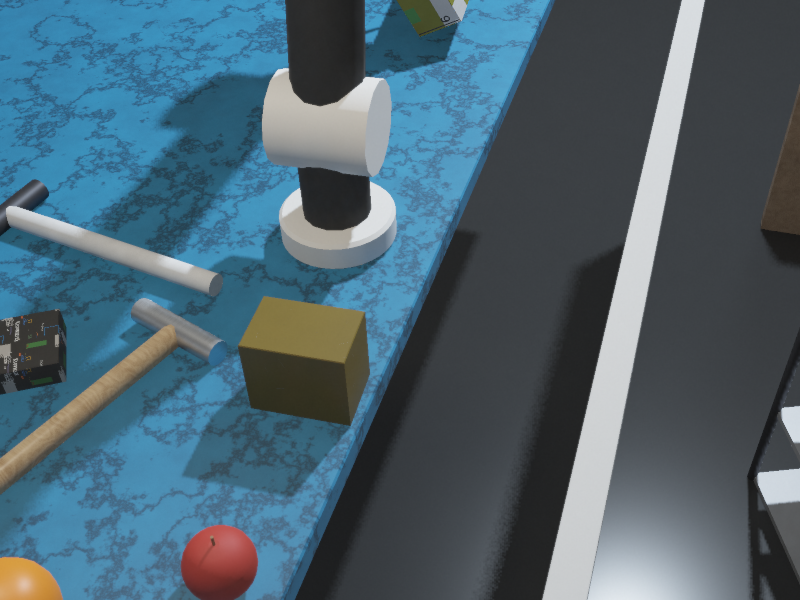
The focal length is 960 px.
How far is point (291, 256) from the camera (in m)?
1.067
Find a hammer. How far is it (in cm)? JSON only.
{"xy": [99, 243], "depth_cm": 105.7}
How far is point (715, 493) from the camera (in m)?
1.759
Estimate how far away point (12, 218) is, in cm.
109.9
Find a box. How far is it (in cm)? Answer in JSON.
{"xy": [305, 360], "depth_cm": 84.0}
